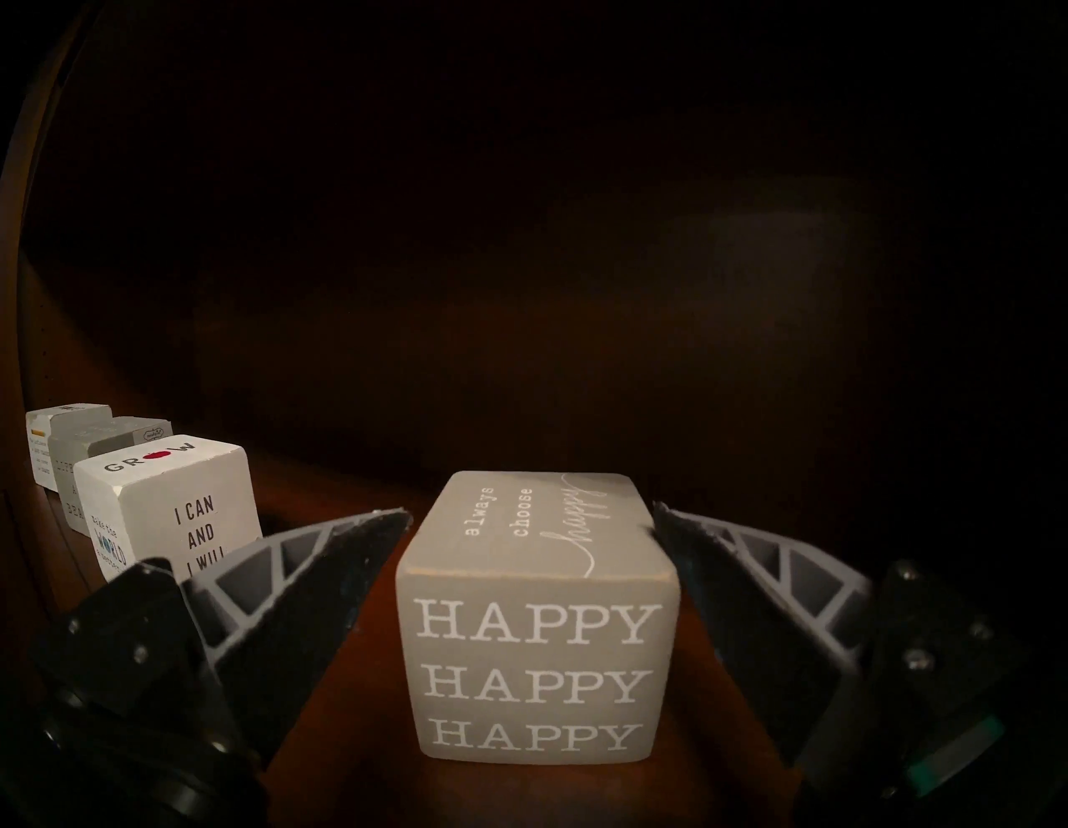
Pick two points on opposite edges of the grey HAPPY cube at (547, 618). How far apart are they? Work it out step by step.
Real size ≈ 7.0 cm
Opposite edges: (398, 616), (676, 620)
Apparent size = √((676 - 398)² + (620 - 616)²) = 278 px
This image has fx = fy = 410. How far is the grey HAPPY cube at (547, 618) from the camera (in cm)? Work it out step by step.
Depth = focal length · real size / apparent size = 410 · 7.0 / 278 = 10.3 cm
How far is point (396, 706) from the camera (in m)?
0.136
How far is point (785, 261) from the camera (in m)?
0.233
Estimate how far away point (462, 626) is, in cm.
9.7
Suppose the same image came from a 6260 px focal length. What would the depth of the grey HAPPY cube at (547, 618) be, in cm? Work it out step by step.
Depth = focal length · real size / apparent size = 6260 · 7.0 / 278 = 157.6 cm
